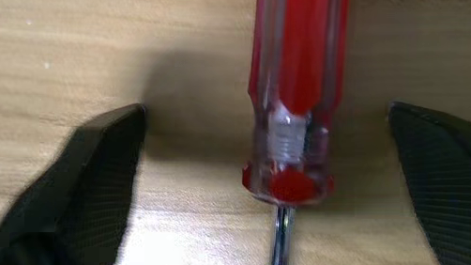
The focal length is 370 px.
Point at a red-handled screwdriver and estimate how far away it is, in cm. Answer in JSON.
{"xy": [301, 34], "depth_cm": 8.6}
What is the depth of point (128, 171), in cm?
8.6
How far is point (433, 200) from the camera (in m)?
0.08
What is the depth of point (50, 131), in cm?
10.9
